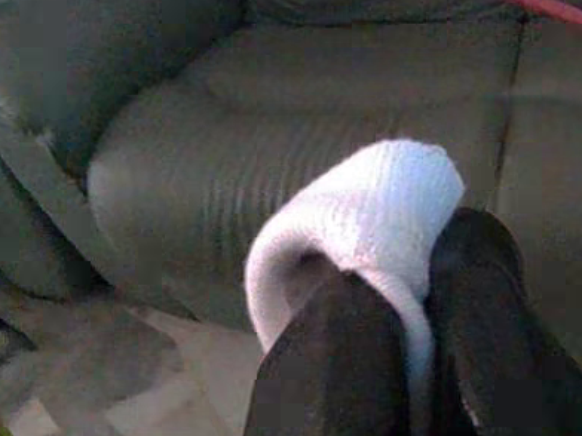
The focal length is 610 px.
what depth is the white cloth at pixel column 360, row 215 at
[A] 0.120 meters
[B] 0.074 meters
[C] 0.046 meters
[B] 0.074 meters

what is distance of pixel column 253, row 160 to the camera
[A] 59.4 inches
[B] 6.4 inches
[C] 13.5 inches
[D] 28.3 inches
[D] 28.3 inches

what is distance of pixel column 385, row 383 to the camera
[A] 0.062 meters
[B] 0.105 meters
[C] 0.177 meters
[A] 0.062 meters

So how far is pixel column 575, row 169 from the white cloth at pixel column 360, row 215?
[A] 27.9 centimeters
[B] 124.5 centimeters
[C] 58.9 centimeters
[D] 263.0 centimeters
[C] 58.9 centimeters

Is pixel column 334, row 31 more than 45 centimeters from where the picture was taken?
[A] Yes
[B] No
[A] Yes

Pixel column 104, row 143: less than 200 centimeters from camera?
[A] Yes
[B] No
[A] Yes

